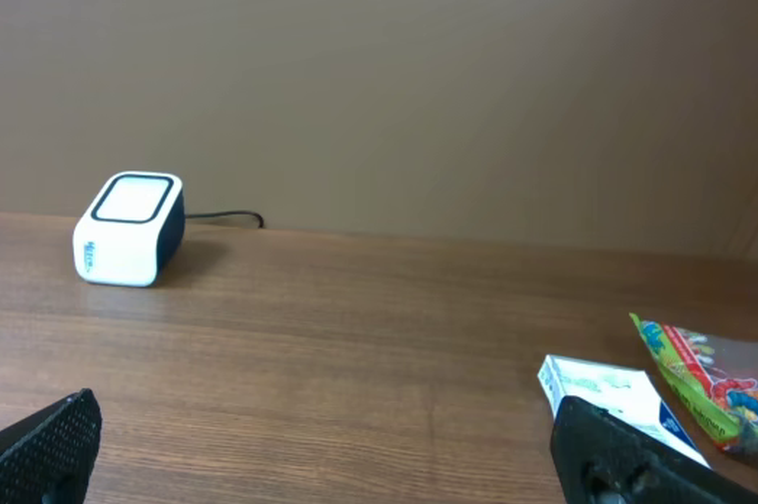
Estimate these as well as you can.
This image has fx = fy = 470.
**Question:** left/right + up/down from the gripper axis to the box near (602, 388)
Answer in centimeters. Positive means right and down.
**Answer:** [20.8, 17.6]

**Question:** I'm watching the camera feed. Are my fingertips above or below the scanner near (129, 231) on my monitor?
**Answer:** below

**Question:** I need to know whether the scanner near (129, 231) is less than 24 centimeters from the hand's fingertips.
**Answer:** no

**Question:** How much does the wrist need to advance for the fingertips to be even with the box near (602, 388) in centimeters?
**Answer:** 20.7

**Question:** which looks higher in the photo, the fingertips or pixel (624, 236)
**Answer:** pixel (624, 236)

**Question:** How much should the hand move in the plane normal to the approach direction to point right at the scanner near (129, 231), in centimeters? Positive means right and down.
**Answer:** [-20.2, 11.4]

